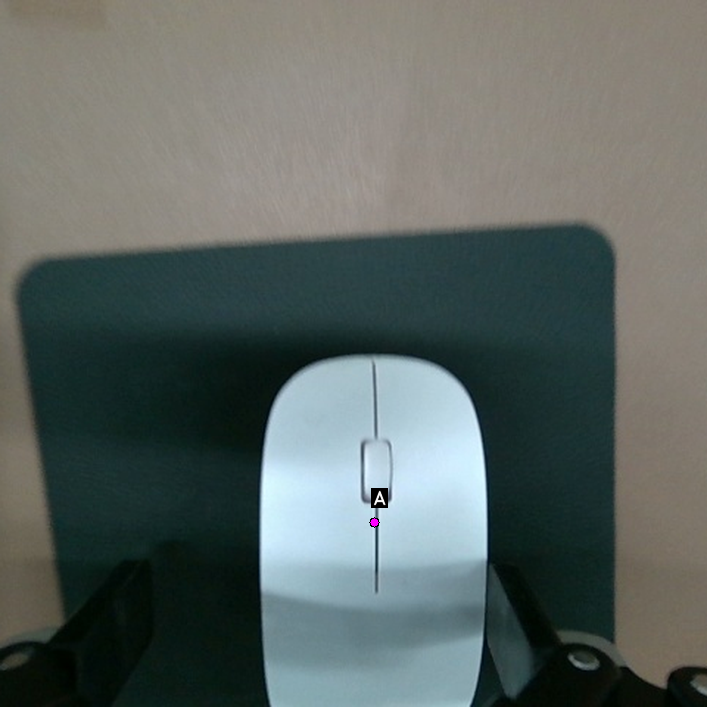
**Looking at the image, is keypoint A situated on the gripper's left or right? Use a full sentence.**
The side of the gripper that keypoint A is on is the right.

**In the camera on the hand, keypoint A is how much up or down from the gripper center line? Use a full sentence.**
The TCP, moving up or down in the tool frame to center on keypoint A, needs to go 2.2 cm up.

